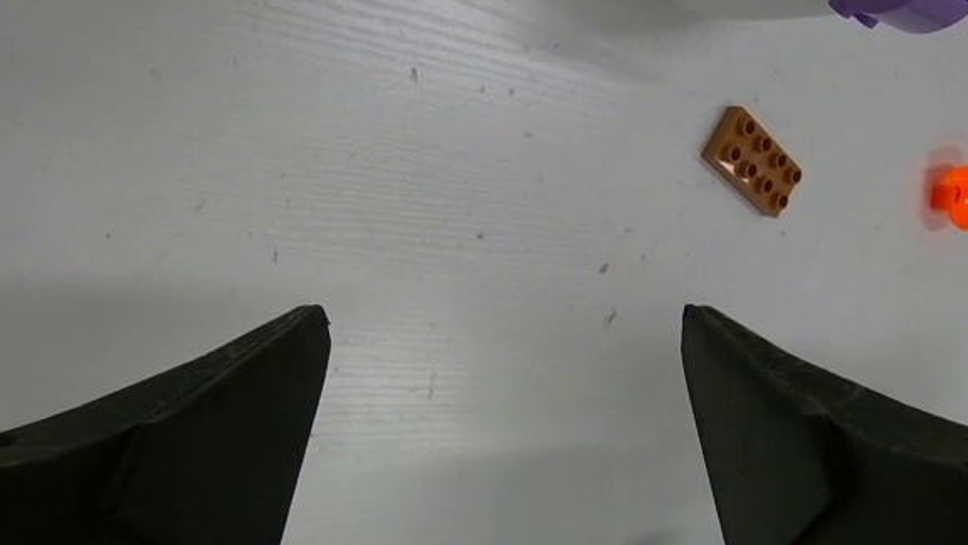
**Question:** narrower than 8 cm, the brown studded plate? Write 1 for yes and 0 for no.
**Answer:** 1

**Question:** Distance of the orange round lego from the lens? I need it in centimetres. Answer in a sentence.
**Answer:** The orange round lego sits 44.7 cm from the camera.

**Question:** The brown studded plate is how far from the camera? I need it in centimetres. Answer in a sentence.
**Answer:** From where the picture was taken, the brown studded plate is about 34.2 cm away.

